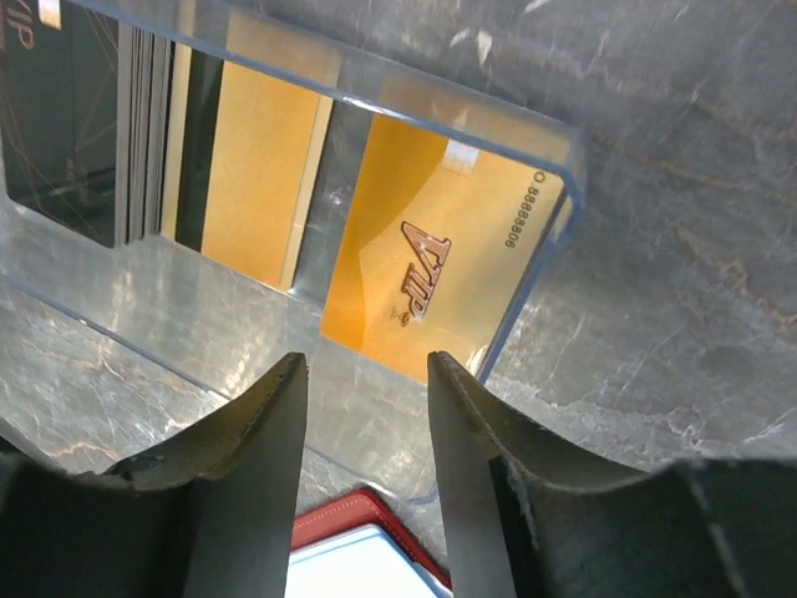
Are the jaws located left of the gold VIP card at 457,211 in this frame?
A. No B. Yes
B

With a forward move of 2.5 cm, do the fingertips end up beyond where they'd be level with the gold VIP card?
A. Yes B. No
B

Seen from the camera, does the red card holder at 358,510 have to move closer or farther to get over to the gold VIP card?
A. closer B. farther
A

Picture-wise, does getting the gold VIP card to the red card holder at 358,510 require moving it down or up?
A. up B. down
B

